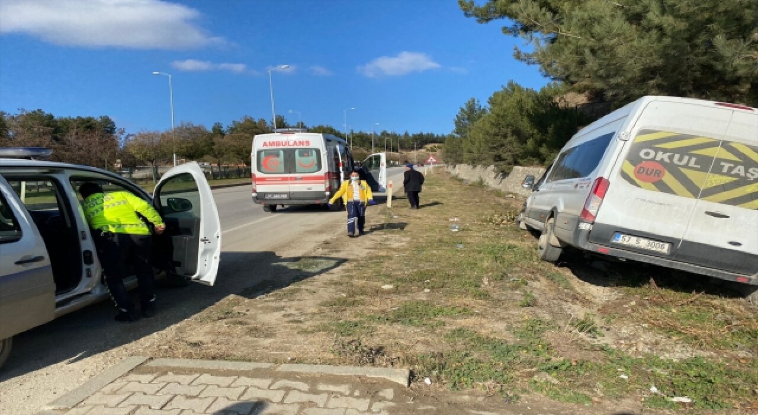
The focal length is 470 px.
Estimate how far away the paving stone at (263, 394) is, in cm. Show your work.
Edge pixels: (244, 391), (285, 396)
Actual span ≈ 28.6 cm
Span in pixels = √((285 − 244)² + (396 − 391)²) = 41 px
Distance from the camera = focal length × actual span ÷ span in pixels = 470 × 28.6 ÷ 41 = 327.9 cm
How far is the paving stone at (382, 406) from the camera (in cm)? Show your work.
Edge pixels: (373, 403), (394, 404)
Actual span ≈ 13.8 cm
Span in pixels = √((394 − 373)² + (404 − 403)²) = 21 px
Distance from the camera = focal length × actual span ÷ span in pixels = 470 × 13.8 ÷ 21 = 308.9 cm
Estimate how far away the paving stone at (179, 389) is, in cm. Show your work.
Edge pixels: (158, 393), (206, 385)
Actual span ≈ 34.7 cm
Span in pixels = √((206 − 158)² + (393 − 385)²) = 49 px
Distance from the camera = focal length × actual span ÷ span in pixels = 470 × 34.7 ÷ 49 = 332.8 cm
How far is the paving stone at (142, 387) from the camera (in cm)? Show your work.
Edge pixels: (119, 391), (165, 383)
Actual span ≈ 33.5 cm
Span in pixels = √((165 − 119)² + (391 − 383)²) = 47 px
Distance from the camera = focal length × actual span ÷ span in pixels = 470 × 33.5 ÷ 47 = 335.0 cm
